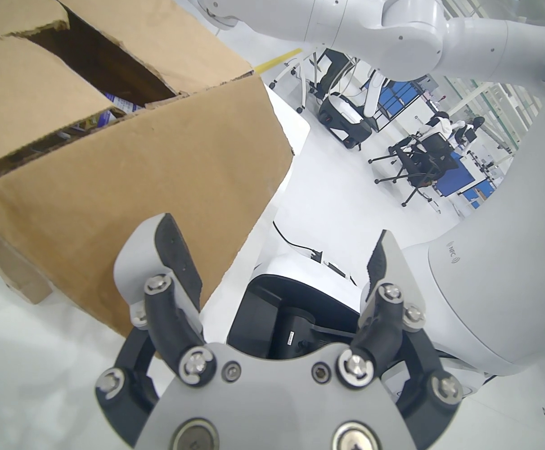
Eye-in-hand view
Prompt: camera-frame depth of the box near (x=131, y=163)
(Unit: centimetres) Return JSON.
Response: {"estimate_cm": 12.2}

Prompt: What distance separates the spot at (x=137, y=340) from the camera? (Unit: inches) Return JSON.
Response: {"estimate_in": 3.1}

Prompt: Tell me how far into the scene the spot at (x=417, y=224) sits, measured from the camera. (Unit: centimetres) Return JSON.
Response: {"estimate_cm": 278.4}

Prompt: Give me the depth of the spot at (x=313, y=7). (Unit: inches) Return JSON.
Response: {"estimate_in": 11.0}

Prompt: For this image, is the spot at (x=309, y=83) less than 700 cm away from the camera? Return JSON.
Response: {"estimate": true}

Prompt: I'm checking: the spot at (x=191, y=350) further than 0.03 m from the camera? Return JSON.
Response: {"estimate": true}

